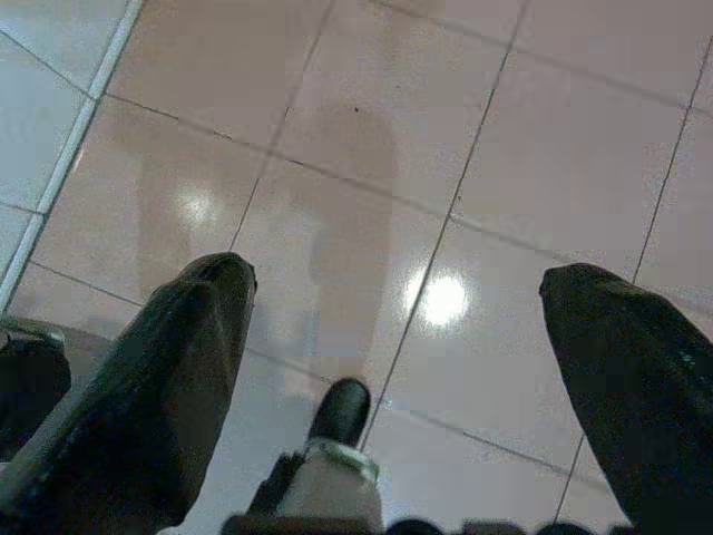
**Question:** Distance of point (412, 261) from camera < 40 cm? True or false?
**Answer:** False.

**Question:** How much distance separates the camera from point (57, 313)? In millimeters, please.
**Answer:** 664 mm.

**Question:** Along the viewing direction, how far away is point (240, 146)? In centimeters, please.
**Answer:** 69.1 cm.

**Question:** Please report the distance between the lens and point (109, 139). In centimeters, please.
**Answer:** 69.0 cm.

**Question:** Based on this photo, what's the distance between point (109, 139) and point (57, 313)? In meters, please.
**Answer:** 0.270 m.

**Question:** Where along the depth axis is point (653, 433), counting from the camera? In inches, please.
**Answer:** 2.7 in.

